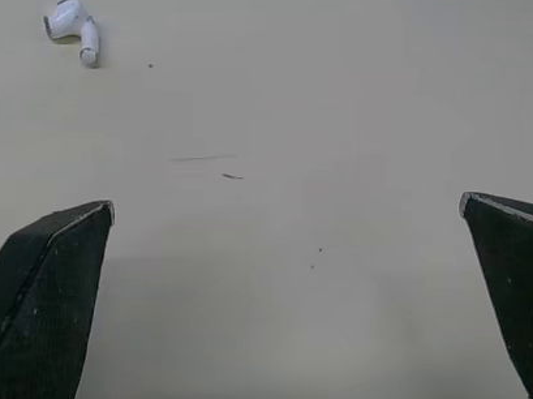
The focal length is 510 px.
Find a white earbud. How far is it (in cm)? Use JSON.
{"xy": [69, 18], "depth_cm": 17.9}
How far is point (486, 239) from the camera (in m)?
0.09
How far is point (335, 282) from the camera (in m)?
0.13
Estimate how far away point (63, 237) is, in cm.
7.8
